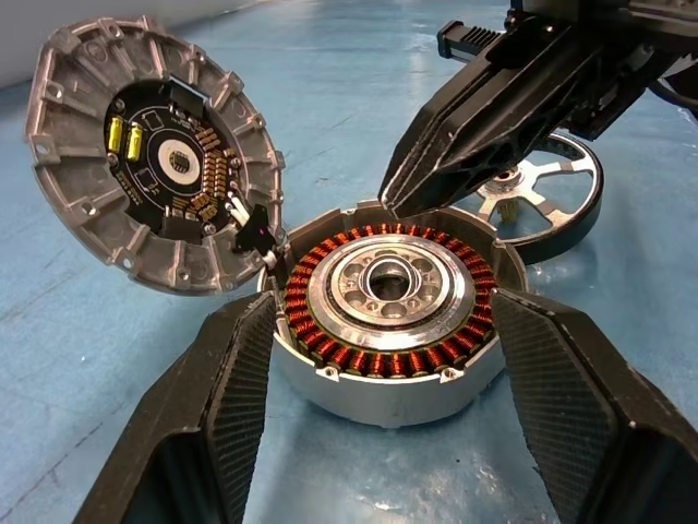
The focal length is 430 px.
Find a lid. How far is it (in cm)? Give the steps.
Location: (158, 164)
Edges: (76, 24), (232, 289)
Span in the image = sqrt((232 - 76)**2 + (289 - 24)**2) = 308 px
True span ~ 8.8 cm
Depth = focal length * true span / span in the image = 430 * 8.8 / 308 = 12.3 cm
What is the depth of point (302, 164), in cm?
28.6
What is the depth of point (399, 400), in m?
0.125
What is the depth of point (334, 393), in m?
0.129
